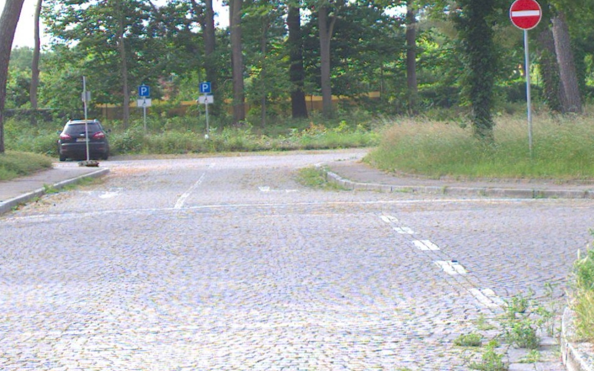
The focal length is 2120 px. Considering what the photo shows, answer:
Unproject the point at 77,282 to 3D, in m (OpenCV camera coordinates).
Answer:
(-1.96, 0.86, 18.98)

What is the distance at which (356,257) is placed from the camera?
68.0 feet

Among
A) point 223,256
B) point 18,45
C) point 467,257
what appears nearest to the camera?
point 467,257

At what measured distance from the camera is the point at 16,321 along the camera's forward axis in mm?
15475

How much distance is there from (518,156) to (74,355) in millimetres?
27240

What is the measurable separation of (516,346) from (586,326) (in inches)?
17.8

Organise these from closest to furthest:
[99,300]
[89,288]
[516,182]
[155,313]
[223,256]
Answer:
[155,313], [99,300], [89,288], [223,256], [516,182]

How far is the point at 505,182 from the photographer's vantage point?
3887cm

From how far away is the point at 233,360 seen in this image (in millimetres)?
12759

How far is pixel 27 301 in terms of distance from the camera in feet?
56.5

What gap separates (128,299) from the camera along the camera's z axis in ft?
55.7

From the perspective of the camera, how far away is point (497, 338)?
540 inches

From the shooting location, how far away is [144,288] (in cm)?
1813

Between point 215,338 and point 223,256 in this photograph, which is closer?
point 215,338

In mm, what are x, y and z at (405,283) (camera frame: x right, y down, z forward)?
(915, 824, 17925)

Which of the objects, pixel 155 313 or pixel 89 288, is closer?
pixel 155 313

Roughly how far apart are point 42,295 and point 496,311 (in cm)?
424

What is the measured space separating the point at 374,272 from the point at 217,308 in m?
3.34

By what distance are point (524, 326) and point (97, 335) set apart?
290 cm

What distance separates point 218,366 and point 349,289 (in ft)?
16.3

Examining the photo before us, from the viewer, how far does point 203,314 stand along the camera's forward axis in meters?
15.6

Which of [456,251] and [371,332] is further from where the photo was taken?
[456,251]

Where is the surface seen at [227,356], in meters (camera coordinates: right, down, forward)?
(-0.42, 1.03, 12.99)
